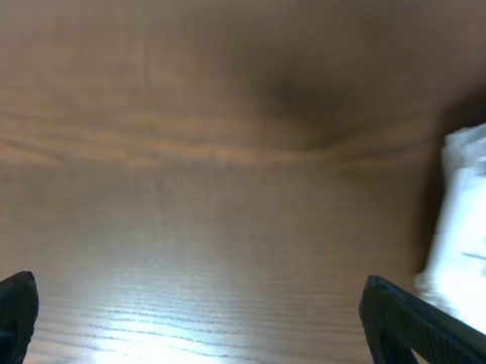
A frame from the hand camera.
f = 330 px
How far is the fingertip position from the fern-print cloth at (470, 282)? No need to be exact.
The fern-print cloth lies roughly 24cm from the fingertips.
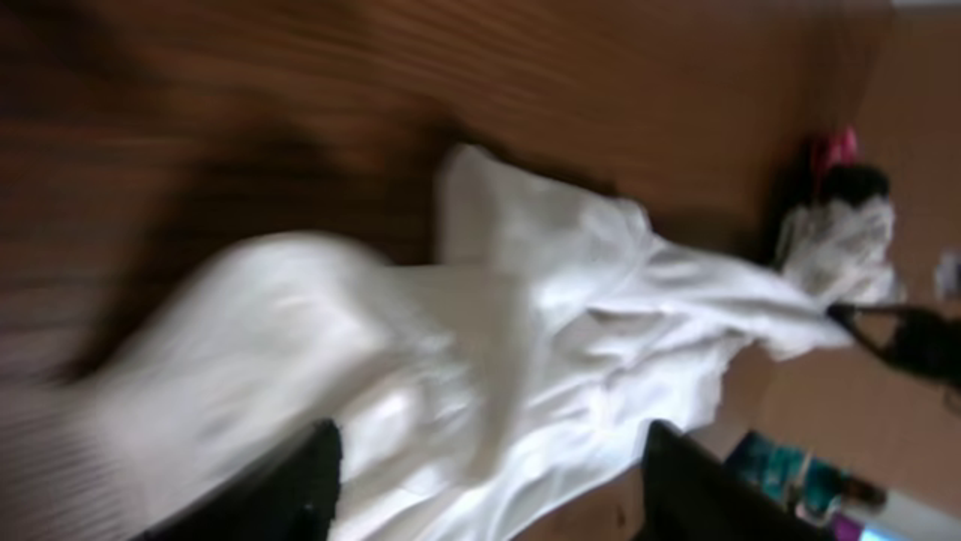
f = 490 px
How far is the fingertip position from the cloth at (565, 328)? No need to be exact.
The cloth at (565, 328) lies roughly 19cm from the fingertips.
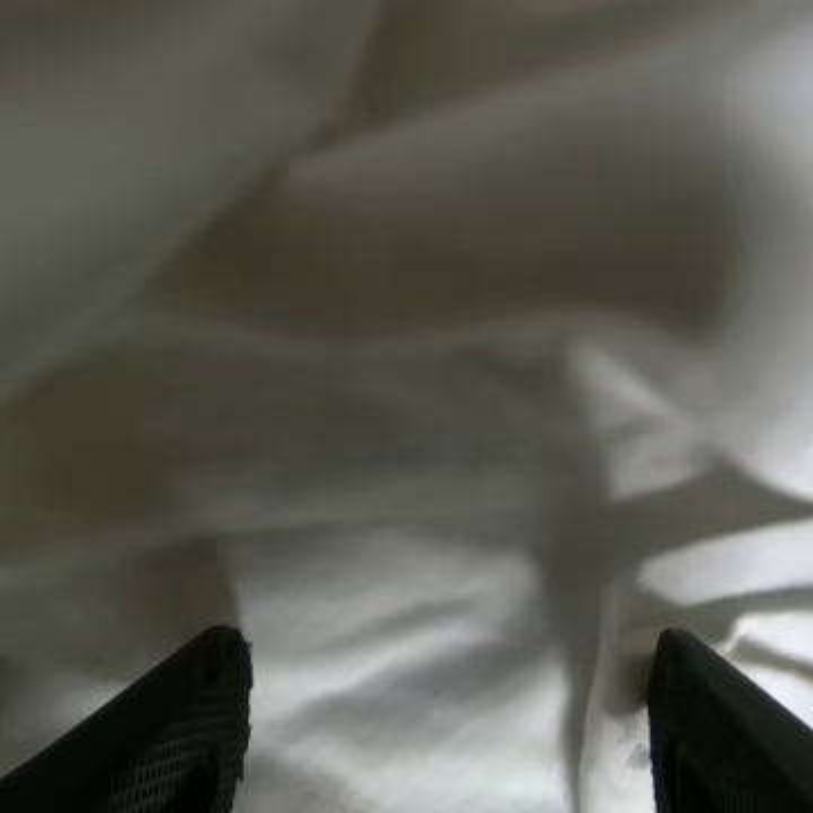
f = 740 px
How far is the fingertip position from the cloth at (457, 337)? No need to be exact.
The cloth lies roughly 4cm from the fingertips.
